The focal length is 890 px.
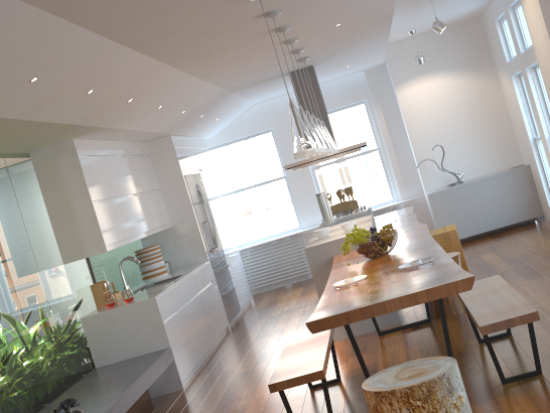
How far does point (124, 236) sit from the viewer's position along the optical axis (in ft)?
26.5

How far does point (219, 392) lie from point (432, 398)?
322 centimetres

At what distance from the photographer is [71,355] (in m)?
7.13

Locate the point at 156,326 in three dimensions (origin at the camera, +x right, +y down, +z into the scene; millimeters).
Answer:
(-987, 1005, 7458)

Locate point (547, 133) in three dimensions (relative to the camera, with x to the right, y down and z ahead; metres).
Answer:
(2.95, -0.79, 9.65)

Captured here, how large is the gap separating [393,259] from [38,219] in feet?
9.84

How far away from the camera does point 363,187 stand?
1239cm

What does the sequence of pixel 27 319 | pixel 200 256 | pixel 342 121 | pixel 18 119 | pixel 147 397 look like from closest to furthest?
pixel 18 119 < pixel 27 319 < pixel 147 397 < pixel 200 256 < pixel 342 121

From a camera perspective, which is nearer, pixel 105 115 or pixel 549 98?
pixel 105 115

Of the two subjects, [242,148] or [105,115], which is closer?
[105,115]

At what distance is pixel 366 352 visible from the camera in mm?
6801

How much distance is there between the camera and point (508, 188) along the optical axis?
36.5ft

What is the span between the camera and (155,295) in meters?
7.54

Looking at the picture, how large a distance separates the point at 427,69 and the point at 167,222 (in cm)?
411

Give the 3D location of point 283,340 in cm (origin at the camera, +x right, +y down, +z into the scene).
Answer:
(8, 125, 830)

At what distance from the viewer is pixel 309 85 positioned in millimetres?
9631

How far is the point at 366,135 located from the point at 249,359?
17.2 ft

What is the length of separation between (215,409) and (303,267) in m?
6.00

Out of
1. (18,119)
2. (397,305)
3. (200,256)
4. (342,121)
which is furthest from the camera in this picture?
(342,121)

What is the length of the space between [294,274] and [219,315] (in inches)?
117

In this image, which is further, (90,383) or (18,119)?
(90,383)

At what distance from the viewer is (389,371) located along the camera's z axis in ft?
14.3

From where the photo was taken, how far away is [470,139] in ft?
37.9
